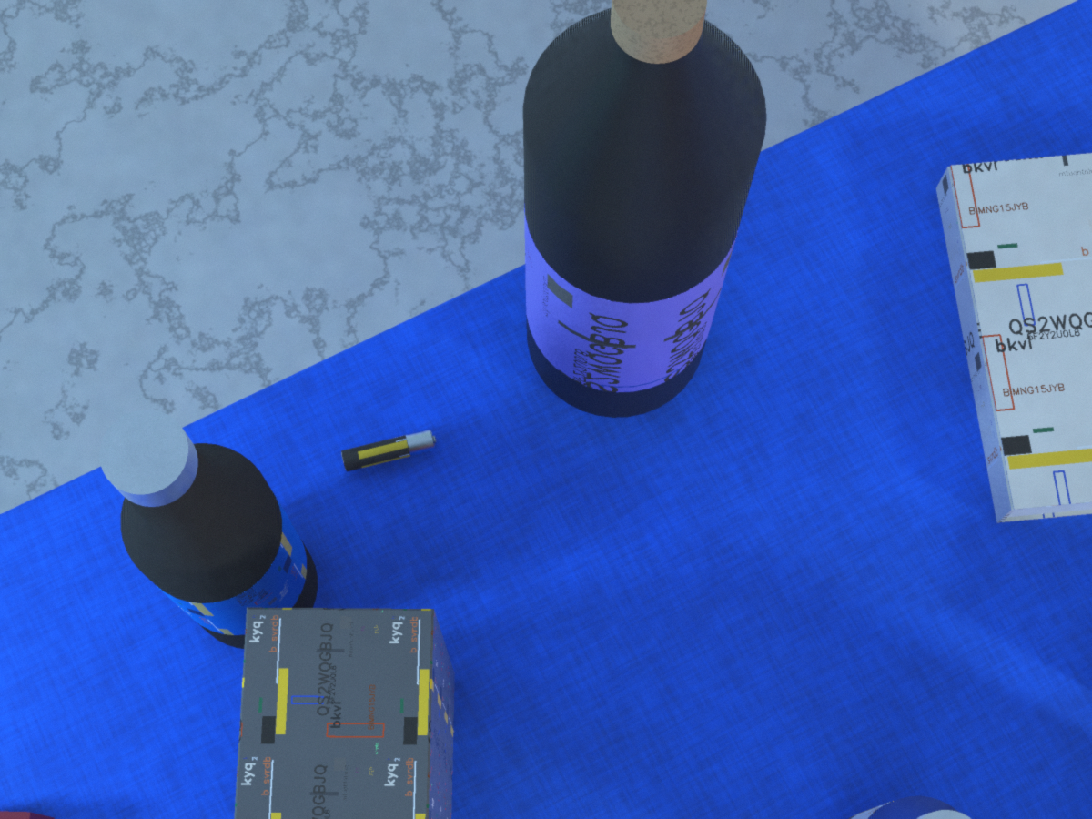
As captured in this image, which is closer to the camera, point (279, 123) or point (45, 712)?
point (45, 712)

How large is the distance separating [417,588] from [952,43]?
47.45 inches

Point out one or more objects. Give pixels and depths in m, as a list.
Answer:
- battery (389, 449): 0.797 m

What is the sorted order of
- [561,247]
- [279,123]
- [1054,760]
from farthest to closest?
1. [279,123]
2. [1054,760]
3. [561,247]

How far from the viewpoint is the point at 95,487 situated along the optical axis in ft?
2.63

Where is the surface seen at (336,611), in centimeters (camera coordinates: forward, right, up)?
(61.8, -7.7, -7.5)

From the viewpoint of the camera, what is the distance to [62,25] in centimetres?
178.2

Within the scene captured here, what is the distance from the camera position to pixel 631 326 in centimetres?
69.0

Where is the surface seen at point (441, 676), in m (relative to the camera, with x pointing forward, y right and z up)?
(0.672, -0.042, -0.107)

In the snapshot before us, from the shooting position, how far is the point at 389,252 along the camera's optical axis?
170.6 cm

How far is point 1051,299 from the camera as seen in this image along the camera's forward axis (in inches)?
31.65

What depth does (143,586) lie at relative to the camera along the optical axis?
78.7cm

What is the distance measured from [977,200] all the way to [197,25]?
3.828ft

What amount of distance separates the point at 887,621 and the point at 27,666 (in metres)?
0.40

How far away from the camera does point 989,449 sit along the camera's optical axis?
0.80m

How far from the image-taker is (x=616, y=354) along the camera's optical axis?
72.5 cm

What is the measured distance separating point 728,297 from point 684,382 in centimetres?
5.5

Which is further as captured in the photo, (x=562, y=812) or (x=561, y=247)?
(x=562, y=812)
